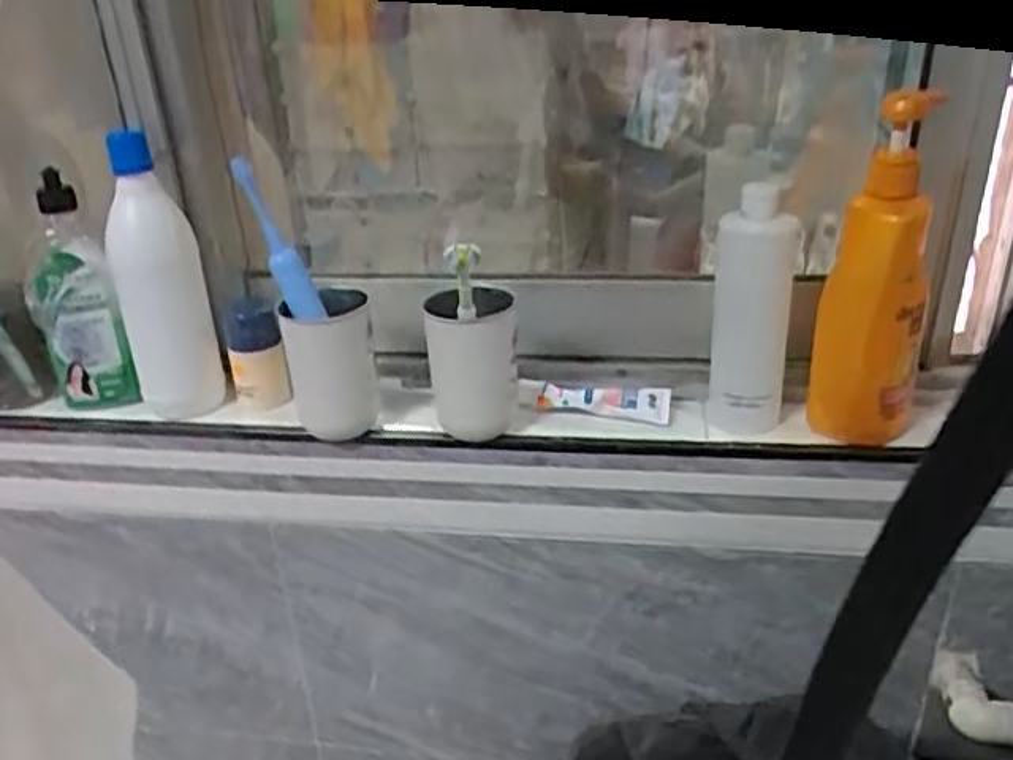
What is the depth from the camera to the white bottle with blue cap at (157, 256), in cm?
81.0
